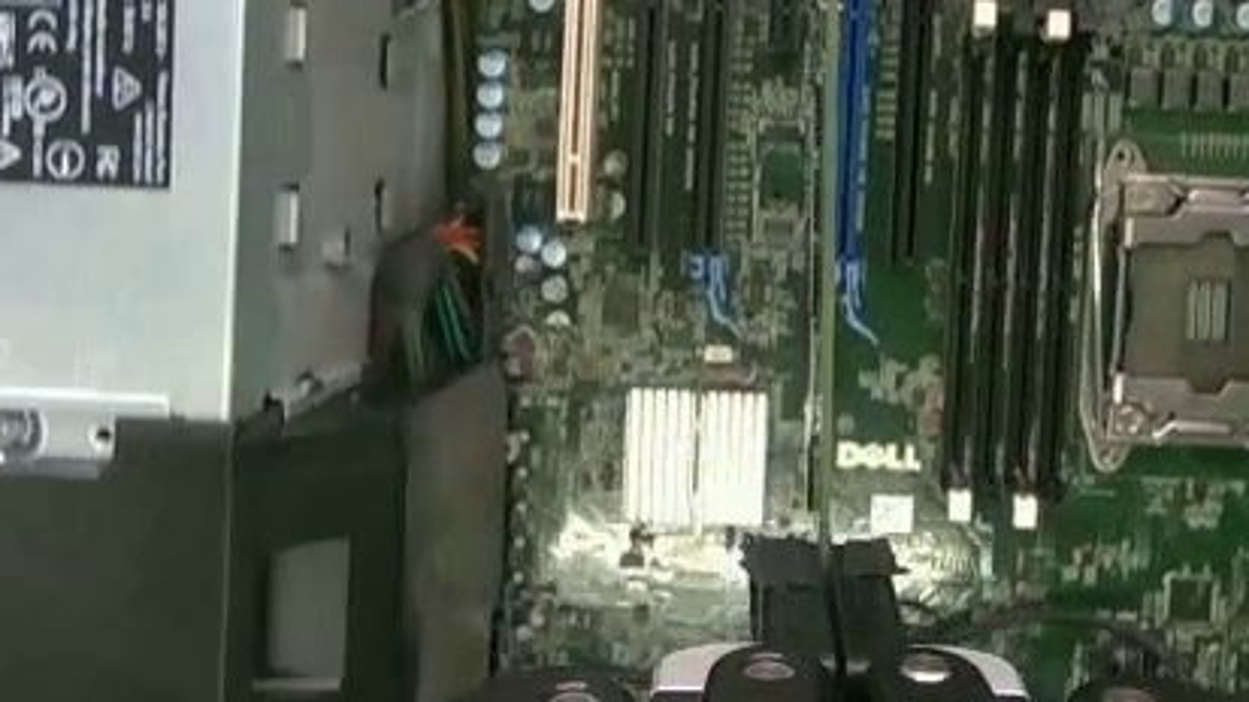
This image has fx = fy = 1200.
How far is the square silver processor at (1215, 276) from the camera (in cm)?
37.4
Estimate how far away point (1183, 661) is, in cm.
37.6
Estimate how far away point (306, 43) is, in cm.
25.5
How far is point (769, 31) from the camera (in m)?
0.365
